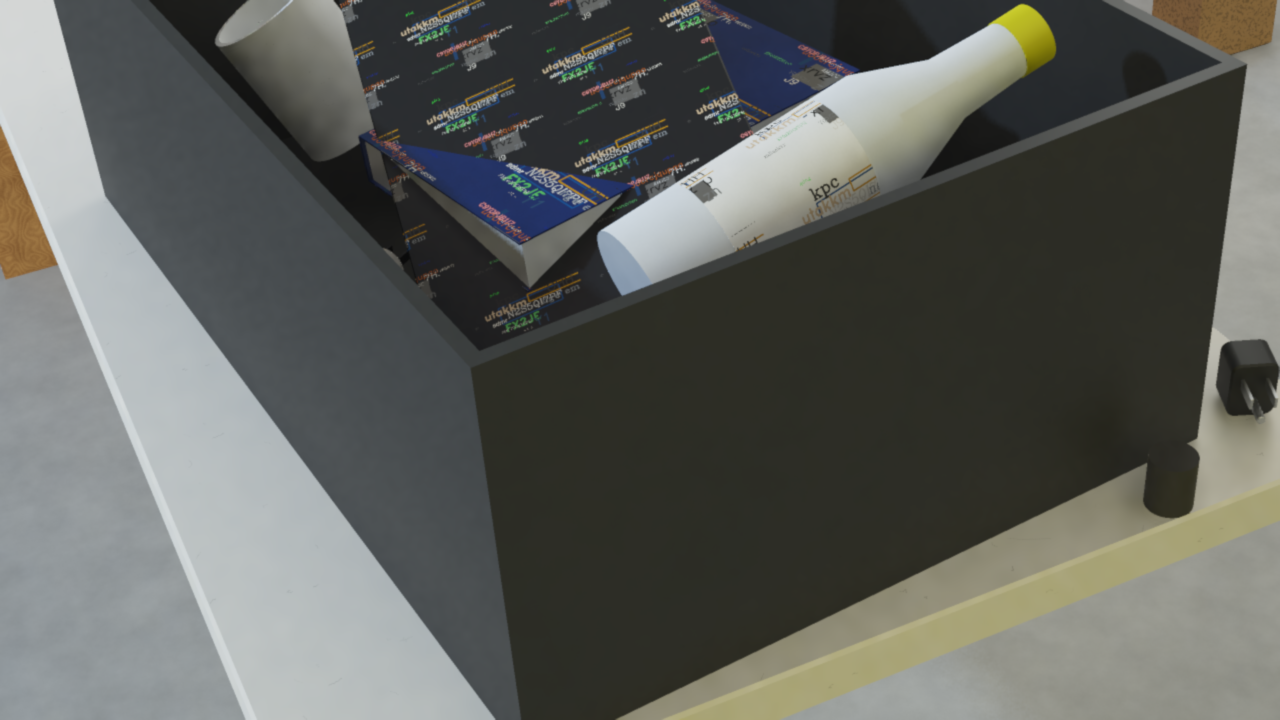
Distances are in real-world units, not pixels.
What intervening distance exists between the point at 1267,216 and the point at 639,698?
1.626 m

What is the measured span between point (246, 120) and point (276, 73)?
26.9cm

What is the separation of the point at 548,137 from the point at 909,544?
26.9 centimetres

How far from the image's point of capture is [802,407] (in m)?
0.854

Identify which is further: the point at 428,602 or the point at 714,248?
the point at 428,602

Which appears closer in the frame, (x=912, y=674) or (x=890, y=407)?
(x=890, y=407)

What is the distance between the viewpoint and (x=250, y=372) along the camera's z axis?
1.097m

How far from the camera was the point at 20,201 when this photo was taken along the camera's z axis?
2327 mm

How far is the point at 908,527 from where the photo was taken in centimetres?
93.5

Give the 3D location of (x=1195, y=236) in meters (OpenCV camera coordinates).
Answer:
(0.267, -0.059, 0.940)

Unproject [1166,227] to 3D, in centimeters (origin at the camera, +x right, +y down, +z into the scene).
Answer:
(24.9, -6.3, 92.5)

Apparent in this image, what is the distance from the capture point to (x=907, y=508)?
0.928 metres

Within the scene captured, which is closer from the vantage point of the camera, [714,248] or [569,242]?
[714,248]

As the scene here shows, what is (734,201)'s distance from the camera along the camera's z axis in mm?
858

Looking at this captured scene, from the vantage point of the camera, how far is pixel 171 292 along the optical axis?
47.35 inches

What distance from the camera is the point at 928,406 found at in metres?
0.899

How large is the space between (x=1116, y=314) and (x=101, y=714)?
115.1cm
